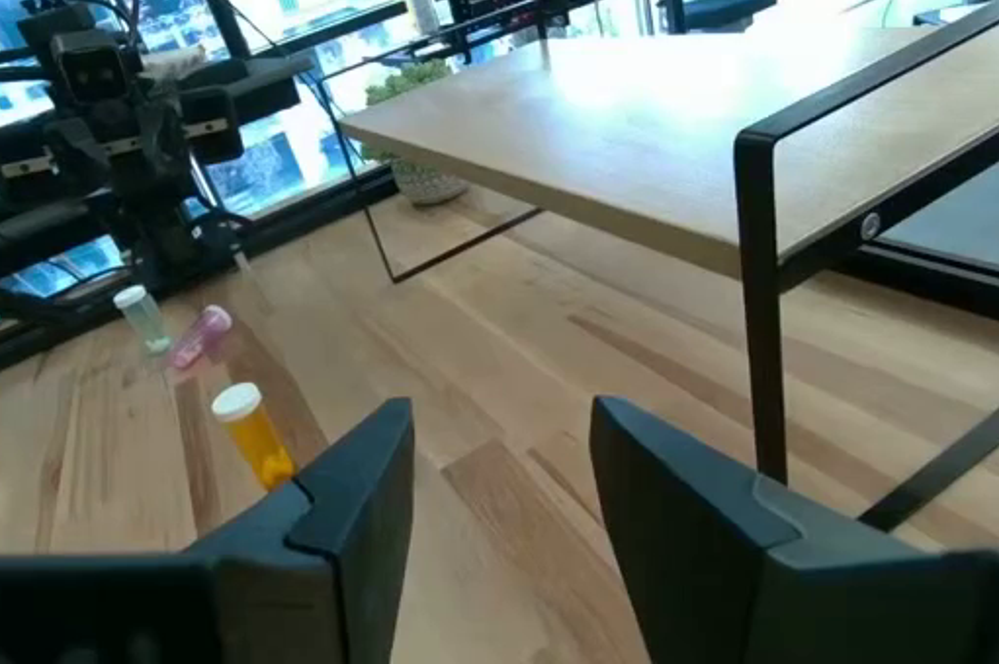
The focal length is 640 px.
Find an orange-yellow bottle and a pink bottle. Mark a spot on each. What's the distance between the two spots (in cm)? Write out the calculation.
Orange-yellow bottle: at (237, 407), depth ~ 34.3 cm
Pink bottle: at (212, 325), depth ~ 56.2 cm
Difference in the image plane ~ 10.5 cm
Depth difference = 56.2 - 34.3 = 21.9 cm
Straight-line distance = sqrt(difference in the image plane**2 + depth difference**2) = sqrt(10.5**2 + 21.9**2) = 24.3 cm
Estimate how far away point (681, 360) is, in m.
0.364
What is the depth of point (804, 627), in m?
0.053
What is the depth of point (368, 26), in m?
3.491
